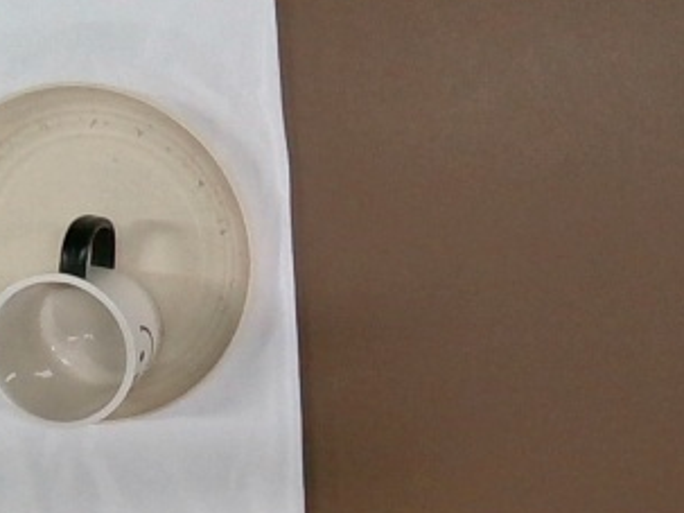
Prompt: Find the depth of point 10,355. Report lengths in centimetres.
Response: 56.4

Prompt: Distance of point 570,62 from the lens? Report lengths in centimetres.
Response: 58.4

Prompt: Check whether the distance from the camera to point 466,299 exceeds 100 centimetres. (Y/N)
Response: N

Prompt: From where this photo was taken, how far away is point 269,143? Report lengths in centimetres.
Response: 59.7

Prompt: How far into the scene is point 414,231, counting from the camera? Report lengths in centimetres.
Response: 60.0

